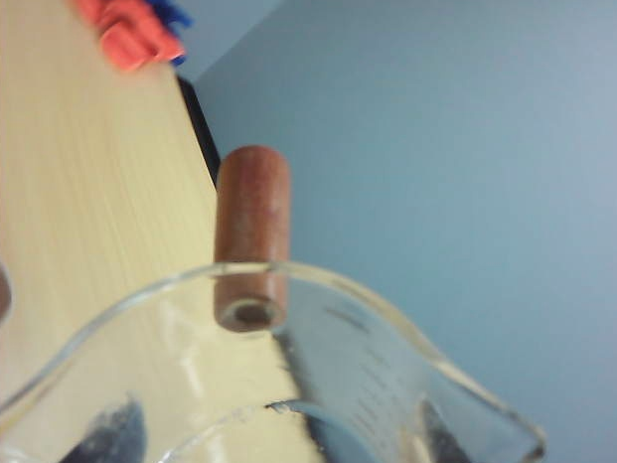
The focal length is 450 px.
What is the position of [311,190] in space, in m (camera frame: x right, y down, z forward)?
(0.013, -0.180, 1.960)

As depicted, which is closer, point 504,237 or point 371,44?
point 504,237

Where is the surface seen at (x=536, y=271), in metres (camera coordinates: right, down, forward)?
(0.714, 0.126, 1.412)

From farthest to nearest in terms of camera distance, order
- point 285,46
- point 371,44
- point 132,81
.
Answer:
point 285,46
point 371,44
point 132,81

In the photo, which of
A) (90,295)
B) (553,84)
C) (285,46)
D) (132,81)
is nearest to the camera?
(90,295)

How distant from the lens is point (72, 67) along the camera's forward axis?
60.5 centimetres

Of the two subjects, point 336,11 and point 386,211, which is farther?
point 336,11

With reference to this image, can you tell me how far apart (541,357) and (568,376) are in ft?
0.279

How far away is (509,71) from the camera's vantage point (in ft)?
5.042

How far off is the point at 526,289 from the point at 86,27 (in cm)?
135.0

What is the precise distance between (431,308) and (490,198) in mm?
431

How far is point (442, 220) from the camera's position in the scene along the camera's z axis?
160.4 cm

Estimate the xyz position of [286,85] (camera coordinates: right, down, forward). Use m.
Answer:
(-0.102, -0.684, 2.123)

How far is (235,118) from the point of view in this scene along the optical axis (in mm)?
2293

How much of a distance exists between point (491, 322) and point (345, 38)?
1.316 metres

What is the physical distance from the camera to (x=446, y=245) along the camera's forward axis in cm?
158.7

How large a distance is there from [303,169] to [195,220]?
1400 millimetres

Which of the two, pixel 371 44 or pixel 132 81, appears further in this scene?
pixel 371 44

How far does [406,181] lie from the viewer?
1.702 m

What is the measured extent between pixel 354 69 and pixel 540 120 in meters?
0.795

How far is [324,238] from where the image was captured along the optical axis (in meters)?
1.894

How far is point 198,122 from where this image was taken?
2430mm

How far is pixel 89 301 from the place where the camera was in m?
0.432
